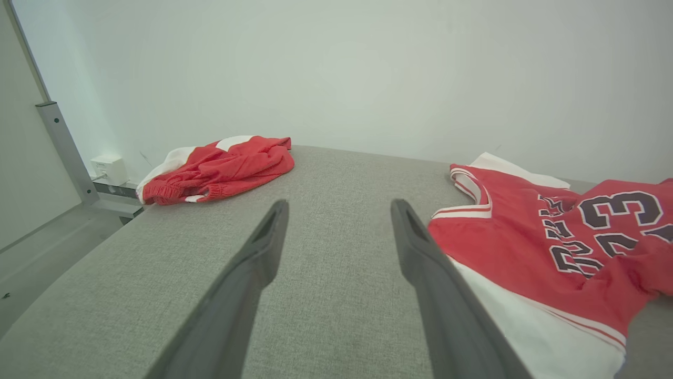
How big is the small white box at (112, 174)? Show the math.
True size: about 9.9 cm
Edges: (104, 156), (117, 185)
Size in pixels = sqrt((117 - 104)^2 + (185 - 156)^2) = 32 px
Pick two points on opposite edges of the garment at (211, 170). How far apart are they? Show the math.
True size: about 20.5 cm
Edges: (138, 186), (289, 154)
Size in pixels = sqrt((289 - 138)^2 + (186 - 154)^2) = 154 px
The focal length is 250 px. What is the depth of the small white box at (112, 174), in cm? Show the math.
Distance from the camera = focal length * true size / size in pixels = 250 * 9.9 / 32 = 77.3 cm
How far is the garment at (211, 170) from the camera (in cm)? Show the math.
Distance from the camera = focal length * true size / size in pixels = 250 * 20.5 / 154 = 33.3 cm
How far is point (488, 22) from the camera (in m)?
0.505
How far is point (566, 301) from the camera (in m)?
0.204
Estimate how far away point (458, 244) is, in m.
0.248
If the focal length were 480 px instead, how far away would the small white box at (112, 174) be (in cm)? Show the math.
Distance from the camera = focal length * true size / size in pixels = 480 * 9.9 / 32 = 148.5 cm
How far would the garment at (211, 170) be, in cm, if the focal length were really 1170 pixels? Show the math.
Distance from the camera = focal length * true size / size in pixels = 1170 * 20.5 / 154 = 155.7 cm
